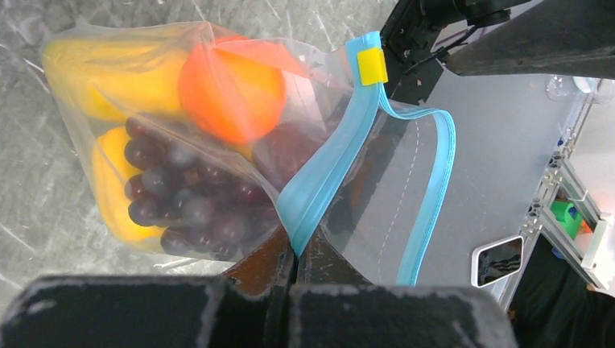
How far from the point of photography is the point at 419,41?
49.1 cm

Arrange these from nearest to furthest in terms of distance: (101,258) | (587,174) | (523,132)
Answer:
(101,258), (523,132), (587,174)

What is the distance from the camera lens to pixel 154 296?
0.110 ft

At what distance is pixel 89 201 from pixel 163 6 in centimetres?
20.1

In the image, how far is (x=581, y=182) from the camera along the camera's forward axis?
761mm

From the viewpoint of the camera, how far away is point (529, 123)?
0.676 meters

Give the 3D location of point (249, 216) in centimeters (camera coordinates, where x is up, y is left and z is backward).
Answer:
(-2.5, 3.4, -20.7)

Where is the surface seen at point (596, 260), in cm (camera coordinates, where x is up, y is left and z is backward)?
(-20.8, -69.7, -80.5)

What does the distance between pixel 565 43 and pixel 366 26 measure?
342mm

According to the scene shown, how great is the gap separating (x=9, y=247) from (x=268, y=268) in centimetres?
33.7

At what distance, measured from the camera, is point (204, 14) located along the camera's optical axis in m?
0.363

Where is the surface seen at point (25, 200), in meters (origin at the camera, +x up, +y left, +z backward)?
(-0.024, 0.247, -0.309)

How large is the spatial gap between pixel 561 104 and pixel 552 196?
202 mm

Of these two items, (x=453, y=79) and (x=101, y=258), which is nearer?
(x=101, y=258)

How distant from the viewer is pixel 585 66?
14.8 cm

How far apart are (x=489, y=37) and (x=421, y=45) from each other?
350 millimetres

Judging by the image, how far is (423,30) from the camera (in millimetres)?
495

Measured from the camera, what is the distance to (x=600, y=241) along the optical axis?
0.803 m

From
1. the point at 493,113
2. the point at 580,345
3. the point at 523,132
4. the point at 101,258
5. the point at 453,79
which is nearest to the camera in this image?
the point at 101,258

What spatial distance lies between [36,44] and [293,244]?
1.078 feet

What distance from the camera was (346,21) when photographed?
17.57 inches

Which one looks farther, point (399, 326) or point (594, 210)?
point (594, 210)

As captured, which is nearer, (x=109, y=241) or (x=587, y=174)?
(x=109, y=241)
